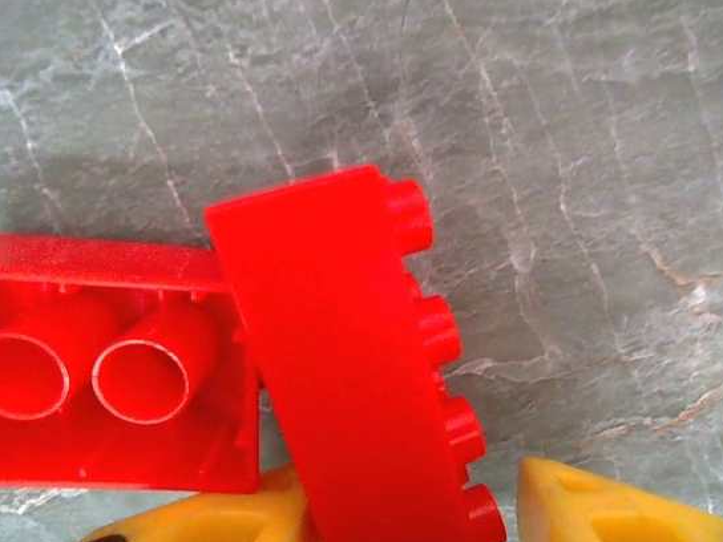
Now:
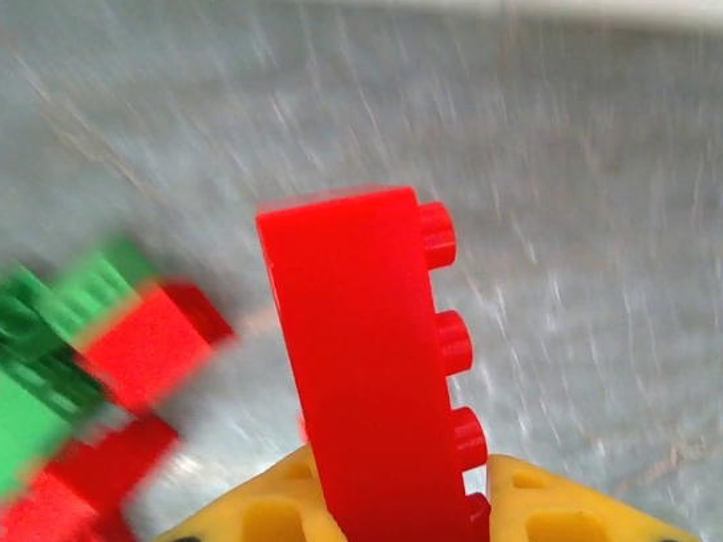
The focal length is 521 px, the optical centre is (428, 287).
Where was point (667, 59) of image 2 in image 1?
out of view
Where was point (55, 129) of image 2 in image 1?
out of view
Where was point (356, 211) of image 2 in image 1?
moved
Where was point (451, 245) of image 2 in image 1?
moved
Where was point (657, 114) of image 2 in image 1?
out of view
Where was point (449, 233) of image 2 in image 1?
moved
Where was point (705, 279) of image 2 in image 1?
out of view
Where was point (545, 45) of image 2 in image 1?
out of view
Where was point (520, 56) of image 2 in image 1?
out of view
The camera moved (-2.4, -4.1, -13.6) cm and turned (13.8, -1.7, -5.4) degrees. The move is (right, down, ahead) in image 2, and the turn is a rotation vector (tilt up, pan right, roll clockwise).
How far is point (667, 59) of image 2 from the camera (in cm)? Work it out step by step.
Match in image 1: out of view, so can't triangulate
Estimated depth ≈ 22.2 cm
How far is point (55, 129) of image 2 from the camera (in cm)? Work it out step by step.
Match in image 1: out of view, so can't triangulate
Estimated depth ≈ 21.4 cm
